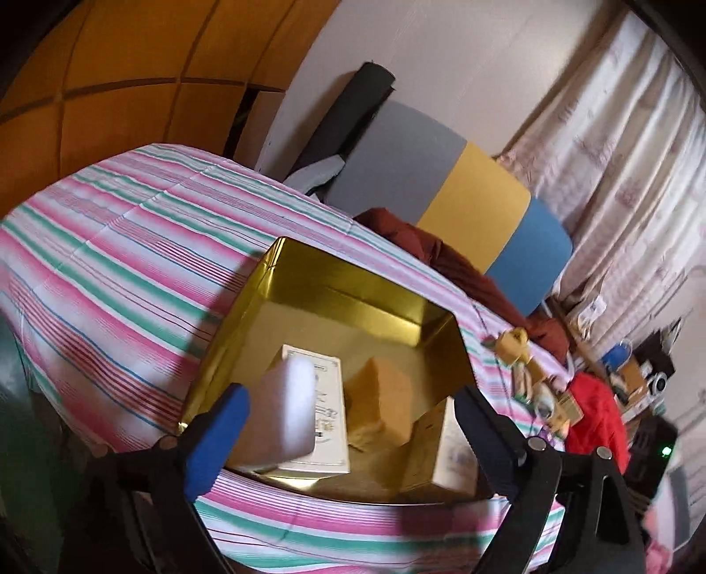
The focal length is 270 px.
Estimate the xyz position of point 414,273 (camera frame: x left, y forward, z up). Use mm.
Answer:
(-128, 534, 72)

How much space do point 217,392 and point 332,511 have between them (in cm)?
14.0

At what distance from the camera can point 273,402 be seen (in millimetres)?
134

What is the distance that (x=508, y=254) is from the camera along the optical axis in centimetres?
104.0

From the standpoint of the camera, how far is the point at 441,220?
1023 mm

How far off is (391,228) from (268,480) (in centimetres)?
55.7

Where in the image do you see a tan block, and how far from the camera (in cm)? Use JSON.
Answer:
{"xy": [380, 396], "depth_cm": 21.7}

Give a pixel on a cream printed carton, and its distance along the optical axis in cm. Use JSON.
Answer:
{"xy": [325, 424], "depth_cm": 17.8}

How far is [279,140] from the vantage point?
1216 mm

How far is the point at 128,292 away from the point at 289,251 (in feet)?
0.681

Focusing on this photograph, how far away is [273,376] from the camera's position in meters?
0.146

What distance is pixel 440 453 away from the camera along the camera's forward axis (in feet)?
0.650

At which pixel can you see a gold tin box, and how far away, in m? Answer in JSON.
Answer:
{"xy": [376, 309], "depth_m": 0.392}

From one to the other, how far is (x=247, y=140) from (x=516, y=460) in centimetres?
135.2

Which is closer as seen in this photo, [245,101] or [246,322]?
[246,322]

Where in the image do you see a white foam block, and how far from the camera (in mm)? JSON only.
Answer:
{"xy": [287, 410], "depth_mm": 125}

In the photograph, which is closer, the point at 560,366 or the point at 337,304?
the point at 337,304

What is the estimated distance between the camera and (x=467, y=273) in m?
0.716

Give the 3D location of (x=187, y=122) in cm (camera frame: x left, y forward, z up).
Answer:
(52.2, 59.3, 59.5)

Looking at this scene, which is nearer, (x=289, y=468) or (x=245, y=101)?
(x=289, y=468)

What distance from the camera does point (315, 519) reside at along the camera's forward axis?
0.167 metres
